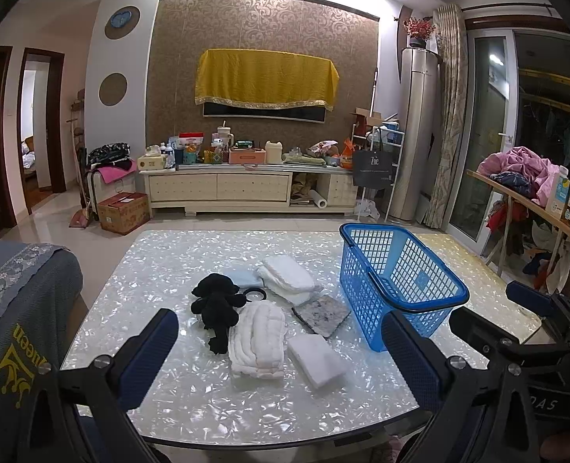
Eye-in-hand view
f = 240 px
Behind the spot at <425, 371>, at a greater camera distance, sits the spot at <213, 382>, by 0.222 m.
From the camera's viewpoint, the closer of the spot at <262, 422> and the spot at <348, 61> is the spot at <262, 422>.
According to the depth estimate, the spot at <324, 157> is 1.968 m from the camera.
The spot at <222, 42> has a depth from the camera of 1.537 m.
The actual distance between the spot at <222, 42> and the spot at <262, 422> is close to 2.339 m.
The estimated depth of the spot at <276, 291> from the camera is 0.470 m.
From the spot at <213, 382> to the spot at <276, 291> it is 0.226 m.
